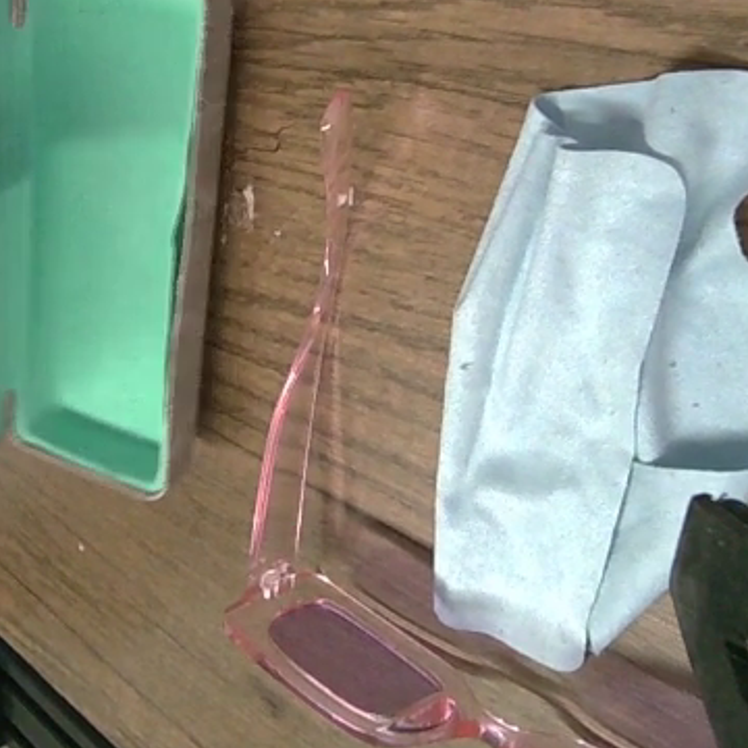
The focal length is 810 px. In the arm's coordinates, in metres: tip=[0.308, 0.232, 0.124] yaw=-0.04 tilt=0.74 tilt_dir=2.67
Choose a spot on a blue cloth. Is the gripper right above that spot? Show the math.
Blue cloth: at (613, 422)
Spot straight below the gripper: (630, 357)
Error right in the picture ≈ -0.003 m
Error up in the picture ≈ -0.015 m
Picture right, in the arm's axes = (cos(yaw), sin(yaw)) = (cos(-0.04), sin(-0.04)) = (0.999, -0.040)
Picture up, in the arm's axes = (-sin(yaw), cos(yaw)) = (0.040, 0.999)
Move = error right × picture right + error up × picture up = -0.003 × (0.999, -0.040) + (-0.015) × (0.040, 0.999) = (-0.004, -0.015) m
New position = tip + move = (0.308, 0.232) + (-0.004, -0.015) = (0.304, 0.217) m
Length of the move = √((-0.004)² + (-0.015)²) = 0.016 m
Lined up (within 0.02 m)? 0.016 < 0.02, so yes
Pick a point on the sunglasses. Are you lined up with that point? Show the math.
Sunglasses: at (352, 668)
Spot straight below the gripper: (630, 357)
Error right in the picture ≈ -0.061 m
Error up in the picture ≈ -0.093 m
Picture right, in the arm's axes = (cos(yaw), sin(yaw)) = (cos(-0.04), sin(-0.04)) = (0.999, -0.040)
Picture up, in the arm's axes = (-sin(yaw), cos(yaw)) = (0.040, 0.999)
Move = error right × picture right + error up × picture up = -0.061 × (0.999, -0.040) + (-0.093) × (0.040, 0.999) = (-0.065, -0.090) m
New position = tip + move = (0.308, 0.232) + (-0.065, -0.090) = (0.243, 0.142) m
Length of the move = √((-0.065)² + (-0.090)²) = 0.111 m
Lined up (within 0.02 m)? 0.111 ≥ 0.02, so no
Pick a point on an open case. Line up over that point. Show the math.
Open case: at (204, 235)
Spot straight below the gripper: (630, 357)
Error right in the picture ≈ -0.129 m
Error up in the picture ≈ 0.017 m
Picture right, in the arm's axes = (cos(yaw), sin(yaw)) = (cos(-0.04), sin(-0.04)) = (0.999, -0.040)
Picture up, in the arm's axes = (-sin(yaw), cos(yaw)) = (0.040, 0.999)
Move = error right × picture right + error up × picture up = -0.129 × (0.999, -0.040) + 0.017 × (0.040, 0.999) = (-0.128, 0.022) m
New position = tip + move = (0.308, 0.232) + (-0.128, 0.022) = (0.180, 0.254) m
Length of the move = √((-0.128)² + 0.022²) = 0.130 m
Lined up to begin with (within 0.02 m)? 0.130 ≥ 0.02, so no
